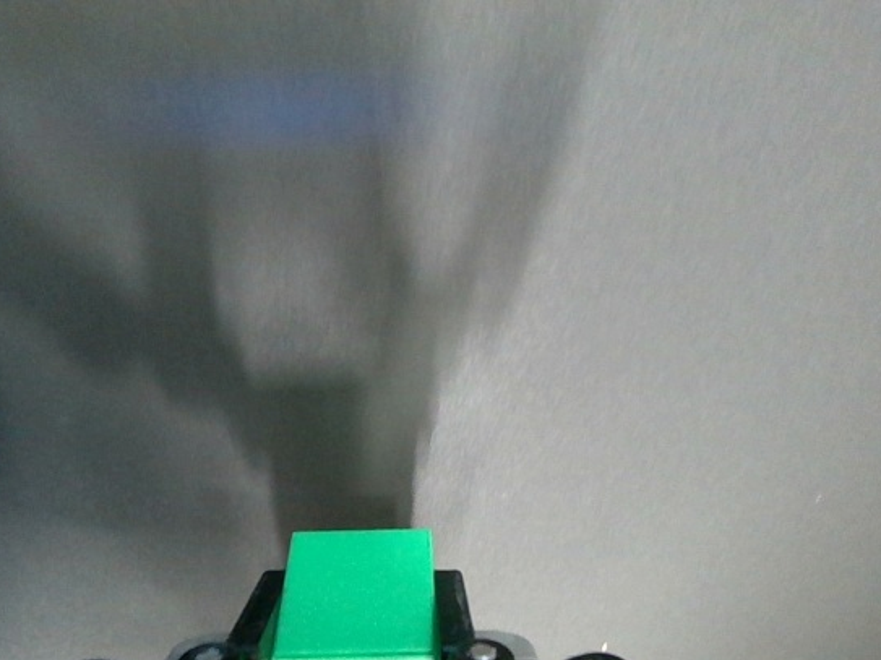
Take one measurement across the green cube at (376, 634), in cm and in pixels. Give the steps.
Physical span ≈ 3.3 cm
Edges: (278, 634), (435, 634)
Span in pixels = 435 - 278 = 157 px
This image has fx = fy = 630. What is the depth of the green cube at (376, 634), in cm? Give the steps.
Depth = focal length * physical span / span in pixels = 630 * 3.3 / 157 = 13.2 cm
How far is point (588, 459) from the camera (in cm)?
17.6
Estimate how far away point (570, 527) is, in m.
0.192
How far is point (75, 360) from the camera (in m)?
0.152
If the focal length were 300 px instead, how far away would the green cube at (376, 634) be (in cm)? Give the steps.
Depth = focal length * physical span / span in pixels = 300 * 3.3 / 157 = 6.3 cm
